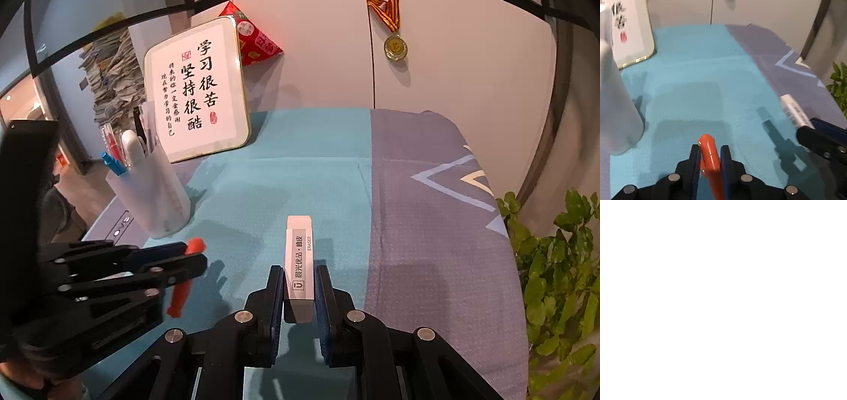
How far does the orange pen at pixel (711,165) lie from the point of view of this shot? [m] Answer in JSON.
Answer:
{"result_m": 0.108}
What is the Euclidean distance between the spot at pixel (674,67) and the spot at pixel (775,132)? [m] Answer in JSON.
Answer:
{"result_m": 0.196}
In this picture, how far from the camera is the eraser at pixel (793,109)? [m] Answer in JSON.
Answer:
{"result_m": 0.133}
the depth at the spot at pixel (648,16)? [m] Answer in JSON.
Answer:
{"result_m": 0.224}
please estimate depth for the spot at pixel (738,10)
[m] Answer in JSON.
Answer:
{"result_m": 0.531}
Which has the larger depth value, the spot at pixel (716,47) or the spot at pixel (739,142)? Answer in JSON.
Answer:
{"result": "spot at pixel (716,47)"}
Taking depth into account, what's the distance between the spot at pixel (716,47) and the spot at pixel (648,16)? [m] Answer in JSON.
Answer:
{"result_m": 0.158}
Is it the spot at pixel (769,123) or the spot at pixel (674,67) that's farther from the camera? Answer in JSON.
Answer:
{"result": "spot at pixel (674,67)"}
